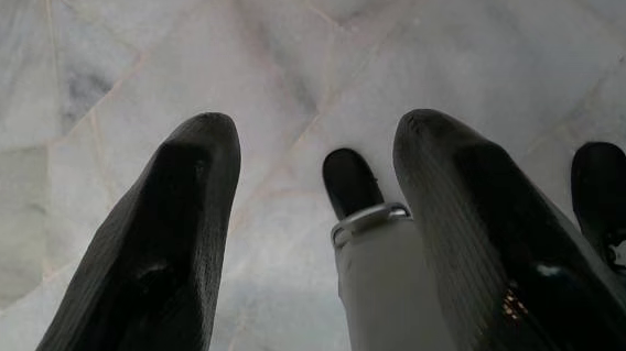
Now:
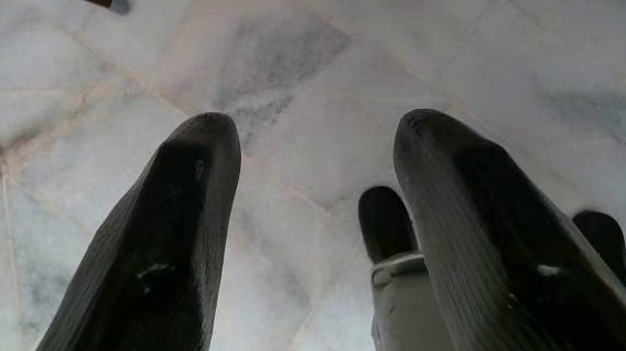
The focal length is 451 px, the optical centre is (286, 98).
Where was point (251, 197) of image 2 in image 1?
[268, 10]
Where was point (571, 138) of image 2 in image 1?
out of view
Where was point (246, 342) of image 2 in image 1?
[254, 139]
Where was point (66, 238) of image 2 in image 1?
[99, 43]
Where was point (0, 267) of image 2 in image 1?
[43, 66]
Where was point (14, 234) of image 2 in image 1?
[55, 39]
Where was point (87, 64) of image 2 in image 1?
out of view
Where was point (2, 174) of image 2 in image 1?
out of view
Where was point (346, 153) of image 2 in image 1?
out of view
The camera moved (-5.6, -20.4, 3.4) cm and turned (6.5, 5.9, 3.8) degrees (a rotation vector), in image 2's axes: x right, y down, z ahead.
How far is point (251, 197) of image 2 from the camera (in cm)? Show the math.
Match in image 1: (268, 10)
Lens distortion: small
Corrected for the turn = (268, 10) rotated by (-6.5, -5.9, -3.8) degrees = (218, 64)
Parallax in y = 64 - 197 = -133 px
Pixels from centre = 64 - 98 = -34 px
Depth = (focal length * move down - pixels from centre * move ahead) / parallax = (451 * (-20.4) - (-34) * 3.4) / (-133) = (-9200.4 - (-115.6)) / (-133) = -9084.8 / (-133) = 68.3 cm
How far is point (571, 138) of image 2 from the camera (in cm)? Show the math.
Match in image 1: out of view, so can't triangulate
Estimated depth: about 67.1 cm
